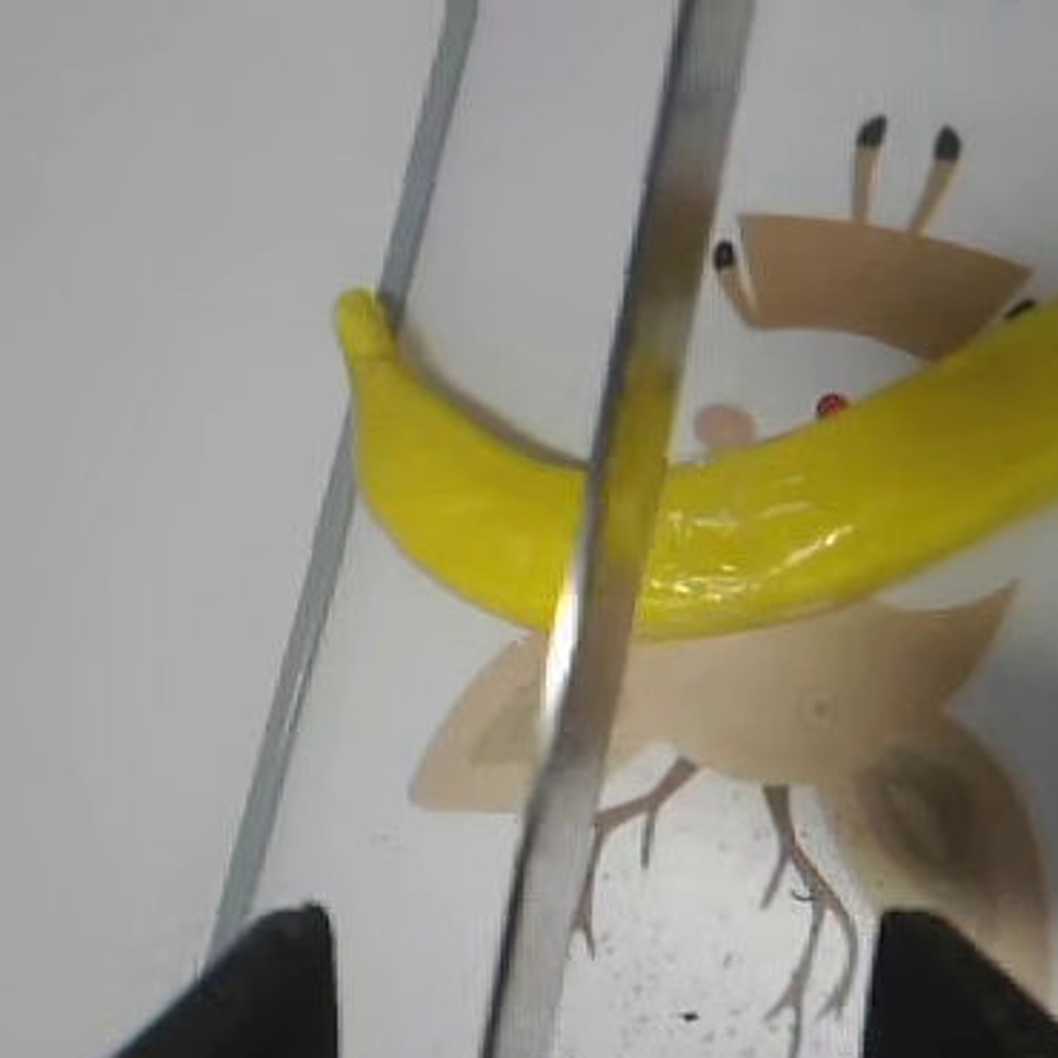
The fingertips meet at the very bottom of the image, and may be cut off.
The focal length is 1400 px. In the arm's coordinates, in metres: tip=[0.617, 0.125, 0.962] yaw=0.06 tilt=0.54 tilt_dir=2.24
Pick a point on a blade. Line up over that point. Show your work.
Blade: at (699, 98)
Spot straight below the gripper: (863, 863)
Gap right in the picture ≈ -0.032 m
Gap up in the picture ≈ 0.162 m
Picture right, in the arm's axes = (cos(yaw), sin(yaw)) = (cos(0.06), sin(0.06)) = (0.998, 0.060)
Picture up, in the arm's axes = (-sin(yaw), cos(yaw)) = (-0.060, 0.998)
Move = gap right × picture right + gap up × picture up = -0.032 × (0.998, 0.060) + 0.162 × (-0.060, 0.998) = (-0.042, 0.160) m
New position = tip + move = (0.617, 0.125) + (-0.042, 0.160) = (0.575, 0.285) m
Length of the move = √((-0.042)² + 0.160²) = 0.165 m
Lined up to begin with (within 0.02 m)? 0.165 ≥ 0.02, so no
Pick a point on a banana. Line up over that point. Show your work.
Banana: at (787, 527)
Spot straight below the gripper: (863, 863)
Gap right in the picture ≈ -0.009 m
Gap up in the picture ≈ 0.065 m
Picture right, in the arm's axes = (cos(yaw), sin(yaw)) = (cos(0.06), sin(0.06)) = (0.998, 0.060)
Picture up, in the arm's axes = (-sin(yaw), cos(yaw)) = (-0.060, 0.998)
Move = gap right × picture right + gap up × picture up = -0.009 × (0.998, 0.060) + 0.065 × (-0.060, 0.998) = (-0.013, 0.064) m
New position = tip + move = (0.617, 0.125) + (-0.013, 0.064) = (0.604, 0.189) m
Length of the move = √((-0.013)² + 0.064²) = 0.065 m
Lined up to begin with (within 0.02 m)? 0.065 ≥ 0.02, so no
